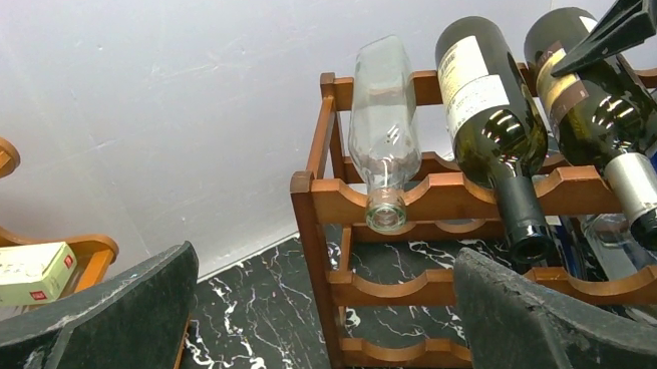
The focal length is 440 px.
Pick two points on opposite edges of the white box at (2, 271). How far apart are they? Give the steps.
Real span ≈ 6.0 cm
Endpoints: (0, 248), (5, 305)
Apparent span = √((5 − 0)² + (305 − 248)²) = 57 px
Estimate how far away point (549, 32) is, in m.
0.424
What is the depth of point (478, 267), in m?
0.126
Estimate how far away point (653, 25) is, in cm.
30.8
